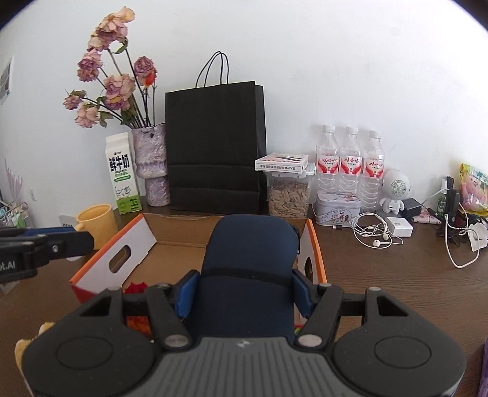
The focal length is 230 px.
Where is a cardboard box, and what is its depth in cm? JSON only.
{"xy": [156, 248], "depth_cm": 43.7}
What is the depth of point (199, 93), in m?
0.481
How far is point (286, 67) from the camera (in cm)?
48.3
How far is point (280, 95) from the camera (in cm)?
52.3
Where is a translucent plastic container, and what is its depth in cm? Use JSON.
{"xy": [288, 199], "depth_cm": 51.9}
